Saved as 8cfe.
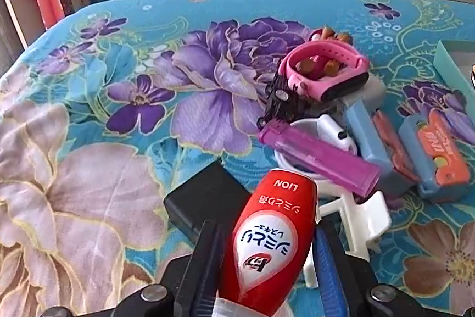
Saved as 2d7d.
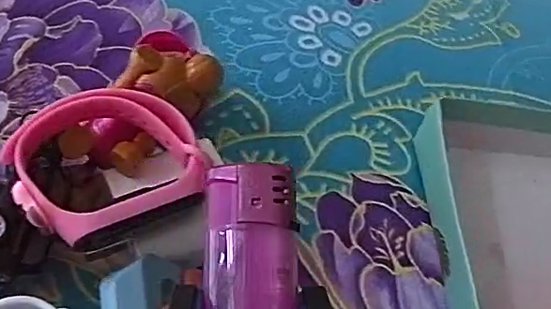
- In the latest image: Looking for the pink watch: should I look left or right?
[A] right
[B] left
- [B] left
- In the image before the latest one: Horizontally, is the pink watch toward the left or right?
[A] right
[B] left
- [A] right
